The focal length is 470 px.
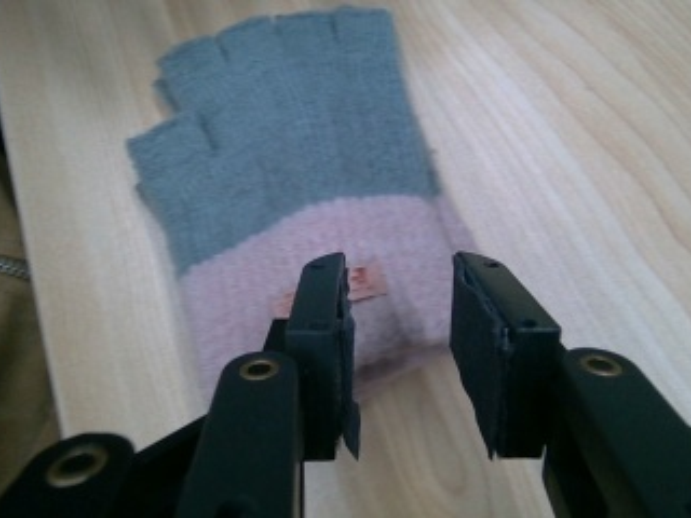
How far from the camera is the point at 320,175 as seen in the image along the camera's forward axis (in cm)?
16.6

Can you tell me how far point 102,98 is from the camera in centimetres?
20.5

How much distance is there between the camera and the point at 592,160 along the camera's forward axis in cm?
18.0

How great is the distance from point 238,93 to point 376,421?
13.0cm

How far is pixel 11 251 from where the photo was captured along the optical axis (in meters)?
0.20

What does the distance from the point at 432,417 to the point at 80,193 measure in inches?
6.31

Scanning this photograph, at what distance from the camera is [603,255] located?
16.8cm

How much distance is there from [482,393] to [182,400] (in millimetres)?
115

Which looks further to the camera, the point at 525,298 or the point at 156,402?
the point at 156,402

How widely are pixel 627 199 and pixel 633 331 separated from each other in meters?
0.05

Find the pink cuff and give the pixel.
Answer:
(301, 247)

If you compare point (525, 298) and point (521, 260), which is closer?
point (525, 298)

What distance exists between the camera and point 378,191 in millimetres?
165

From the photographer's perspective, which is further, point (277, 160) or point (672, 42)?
point (672, 42)

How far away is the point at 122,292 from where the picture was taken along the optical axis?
17.6cm

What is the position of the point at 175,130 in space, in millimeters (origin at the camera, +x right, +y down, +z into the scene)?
(-63, -48, 178)

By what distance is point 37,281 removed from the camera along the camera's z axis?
7.05 inches

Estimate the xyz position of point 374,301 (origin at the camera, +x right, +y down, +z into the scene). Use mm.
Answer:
(9, 13, 149)
